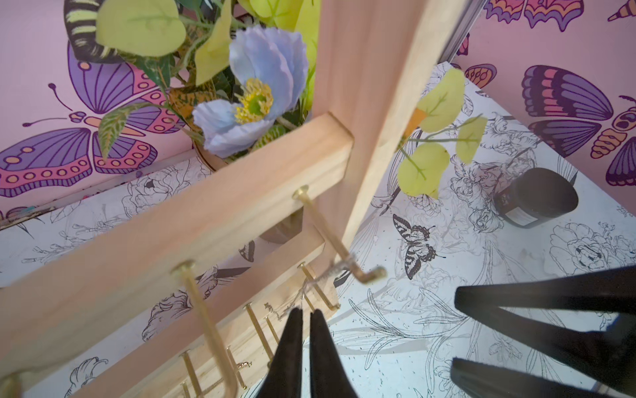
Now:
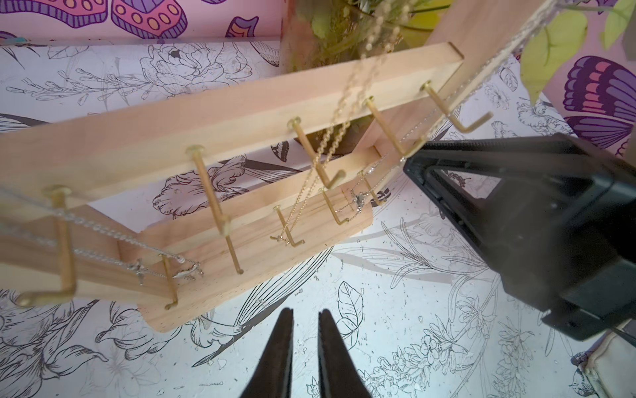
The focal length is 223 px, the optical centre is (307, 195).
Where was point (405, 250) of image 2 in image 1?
[376, 324]
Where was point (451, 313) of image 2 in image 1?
[430, 383]
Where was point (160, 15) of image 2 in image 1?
[134, 154]
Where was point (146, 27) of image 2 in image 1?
[125, 166]
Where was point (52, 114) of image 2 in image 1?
hidden
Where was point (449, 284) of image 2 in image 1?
[424, 351]
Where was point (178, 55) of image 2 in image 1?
[152, 184]
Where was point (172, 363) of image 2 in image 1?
out of view
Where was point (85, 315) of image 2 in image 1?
out of view
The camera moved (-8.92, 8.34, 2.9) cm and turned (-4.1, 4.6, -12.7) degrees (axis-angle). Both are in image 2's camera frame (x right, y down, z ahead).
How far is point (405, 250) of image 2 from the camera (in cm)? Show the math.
Same point in image 1: (376, 324)
Lens distortion: small, but non-square pixels can throw off triangulation
Depth: about 27.3 cm
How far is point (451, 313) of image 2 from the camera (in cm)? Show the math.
Same point in image 1: (430, 383)
Lens distortion: small, but non-square pixels can throw off triangulation
Depth: about 25.5 cm
